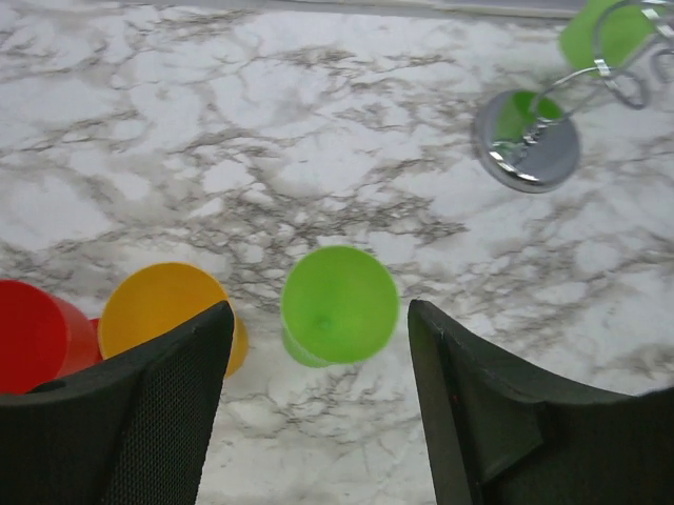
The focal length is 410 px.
depth from camera for pixel (175, 39)
Give it in m. 0.514m
depth from camera for pixel (489, 437)
Give it in m. 0.072m
depth from camera for pixel (293, 48)
Give it in m. 0.538m
depth from camera for pixel (622, 259)
Give it in m. 0.522m
depth from camera for pixel (410, 176)
Give it in m. 0.509m
depth from camera for pixel (100, 386)
Give it in m. 0.073m
Not the pixel distance, the real one: how far is pixel (461, 221) from pixel (410, 176)? Give it in m. 0.084m
